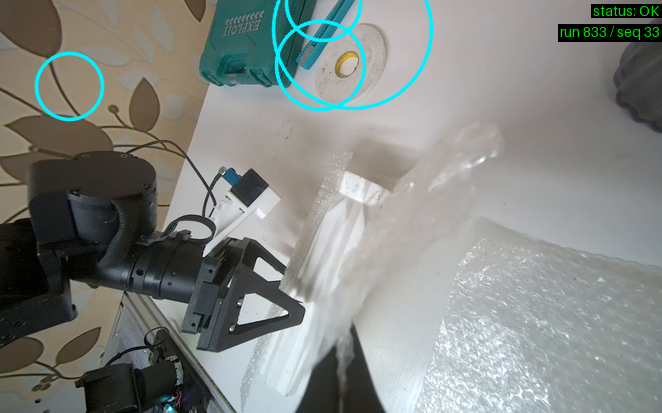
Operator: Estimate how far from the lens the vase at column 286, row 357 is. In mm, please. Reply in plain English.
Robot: Looks like 283 mm.
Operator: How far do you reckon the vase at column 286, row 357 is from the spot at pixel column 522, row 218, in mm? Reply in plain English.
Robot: About 301 mm, straight-line.
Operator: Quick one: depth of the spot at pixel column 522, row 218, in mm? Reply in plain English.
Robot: Looks like 233 mm.
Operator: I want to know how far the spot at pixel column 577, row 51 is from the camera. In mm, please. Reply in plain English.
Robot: The spot at pixel column 577, row 51 sits about 233 mm away.
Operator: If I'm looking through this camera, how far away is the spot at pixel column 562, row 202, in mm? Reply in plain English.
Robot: Its depth is about 220 mm.
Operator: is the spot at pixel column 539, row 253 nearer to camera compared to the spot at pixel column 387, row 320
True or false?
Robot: True
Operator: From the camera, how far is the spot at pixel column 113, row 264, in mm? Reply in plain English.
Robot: Around 210 mm.
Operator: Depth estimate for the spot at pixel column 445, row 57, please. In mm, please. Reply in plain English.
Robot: Estimated at 296 mm.
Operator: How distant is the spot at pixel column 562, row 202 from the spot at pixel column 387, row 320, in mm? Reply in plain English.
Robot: About 212 mm, straight-line.
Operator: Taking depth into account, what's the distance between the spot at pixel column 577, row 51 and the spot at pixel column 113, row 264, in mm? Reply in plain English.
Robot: Estimated: 488 mm.
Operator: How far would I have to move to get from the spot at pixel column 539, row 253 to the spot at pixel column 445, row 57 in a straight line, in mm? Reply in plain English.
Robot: Just about 238 mm.
